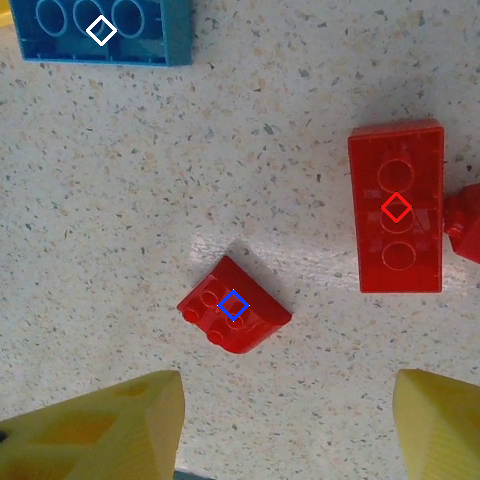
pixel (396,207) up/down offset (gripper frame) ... up by 2.0 cm
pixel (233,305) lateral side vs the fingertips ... left
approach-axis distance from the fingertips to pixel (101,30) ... 9.2 cm
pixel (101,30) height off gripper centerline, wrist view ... up by 7.9 cm
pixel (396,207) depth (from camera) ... 14.4 cm
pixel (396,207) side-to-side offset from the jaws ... right by 4.0 cm
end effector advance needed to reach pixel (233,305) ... 8.6 cm
